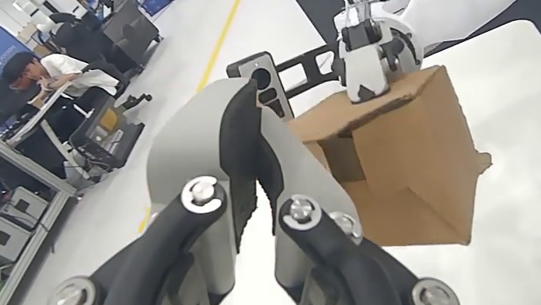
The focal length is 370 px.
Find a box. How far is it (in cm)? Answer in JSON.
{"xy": [403, 152], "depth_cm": 17.4}
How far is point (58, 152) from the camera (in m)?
3.09
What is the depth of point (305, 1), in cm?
121.3
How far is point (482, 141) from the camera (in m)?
0.55
